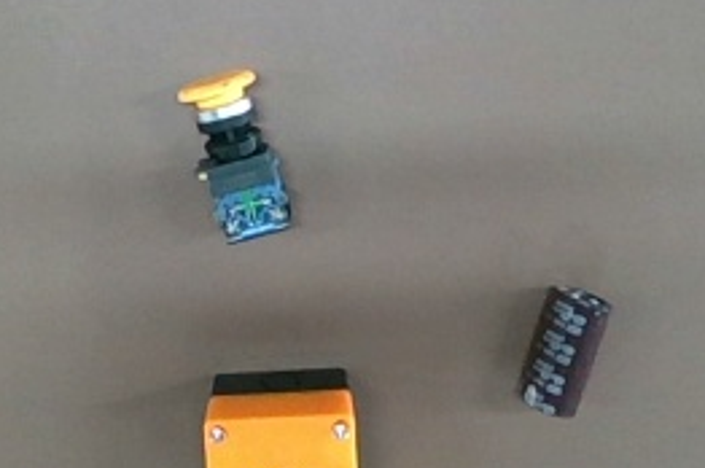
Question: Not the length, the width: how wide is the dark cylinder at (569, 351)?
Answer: I'd estimate 1.3 inches.

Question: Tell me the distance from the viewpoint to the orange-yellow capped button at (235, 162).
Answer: The depth is 19.9 inches.

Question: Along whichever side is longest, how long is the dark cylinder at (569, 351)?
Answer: 2.5 inches or so.

